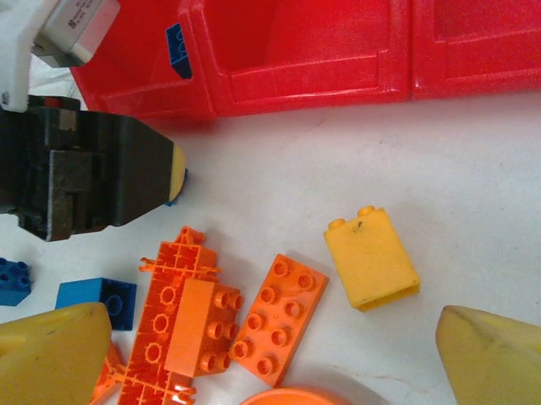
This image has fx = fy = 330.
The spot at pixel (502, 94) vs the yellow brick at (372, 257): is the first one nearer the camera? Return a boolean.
False
